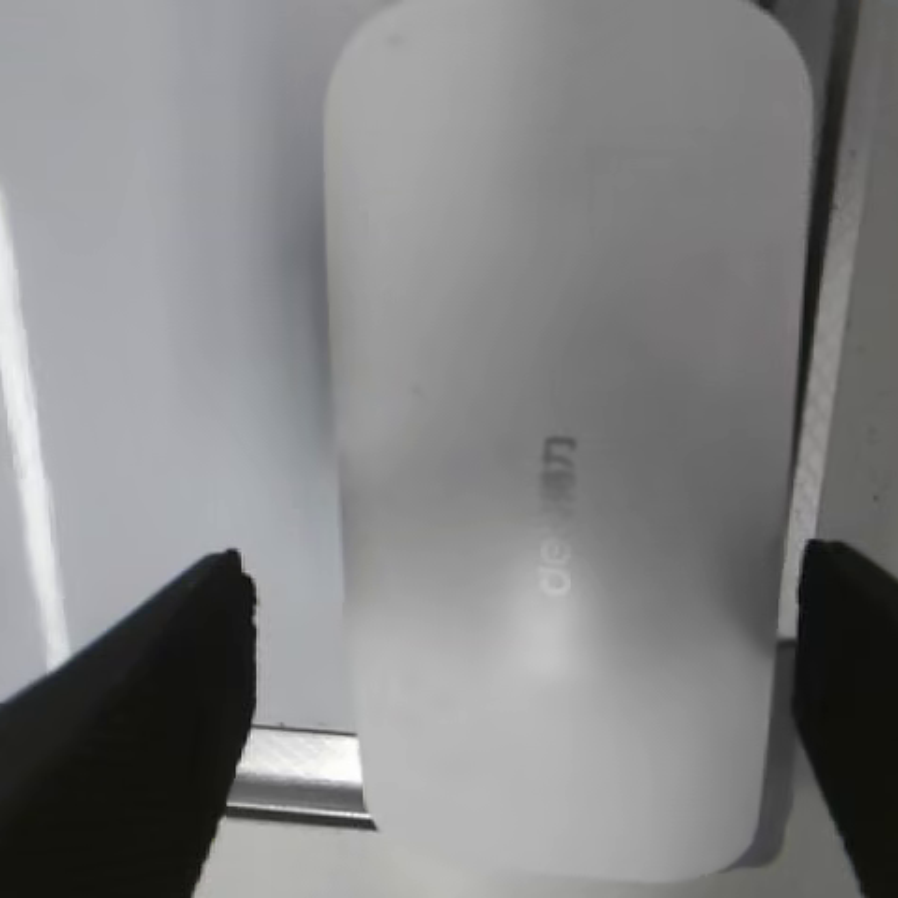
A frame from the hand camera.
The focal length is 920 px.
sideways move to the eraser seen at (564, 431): right by 6mm
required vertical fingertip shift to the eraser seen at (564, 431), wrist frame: up by 19mm
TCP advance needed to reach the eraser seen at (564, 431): 14mm
